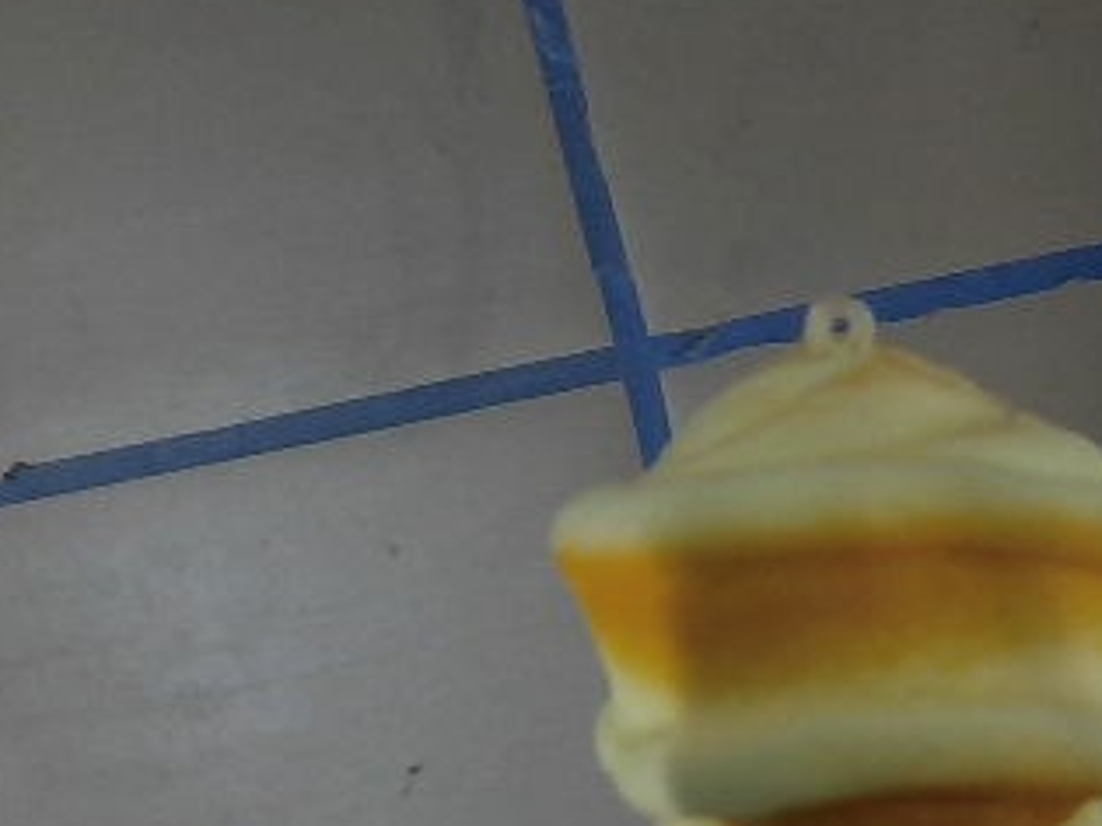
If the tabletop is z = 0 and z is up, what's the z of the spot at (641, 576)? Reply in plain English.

Its height is 0.306 m.

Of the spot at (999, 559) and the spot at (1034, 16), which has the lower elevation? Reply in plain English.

The spot at (1034, 16) is lower.

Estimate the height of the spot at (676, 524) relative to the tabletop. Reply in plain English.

Its height is 0.305 m.

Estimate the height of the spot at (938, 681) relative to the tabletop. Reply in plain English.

Its height is 0.310 m.

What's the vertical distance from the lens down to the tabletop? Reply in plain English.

The camera is at 0.440 m.

